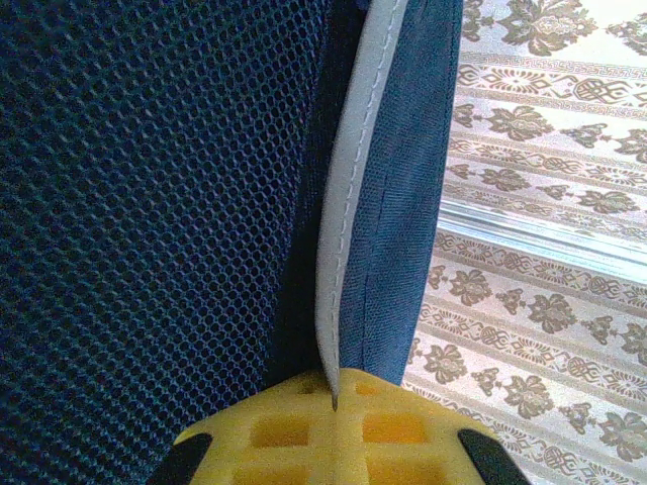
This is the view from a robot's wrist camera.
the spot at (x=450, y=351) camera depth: 67.5 cm.
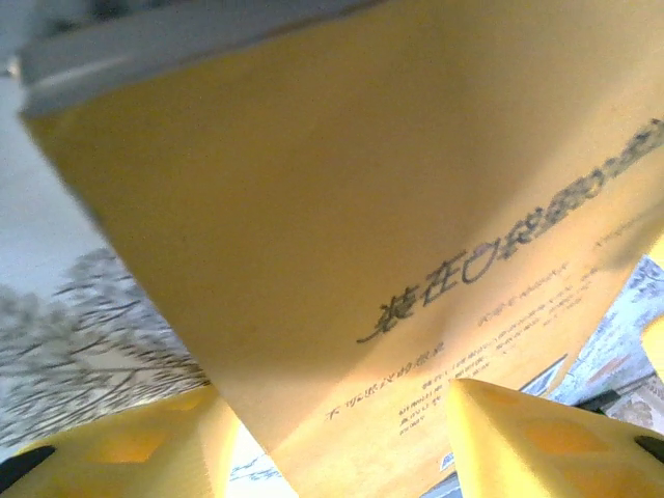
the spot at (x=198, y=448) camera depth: 6.9 cm.
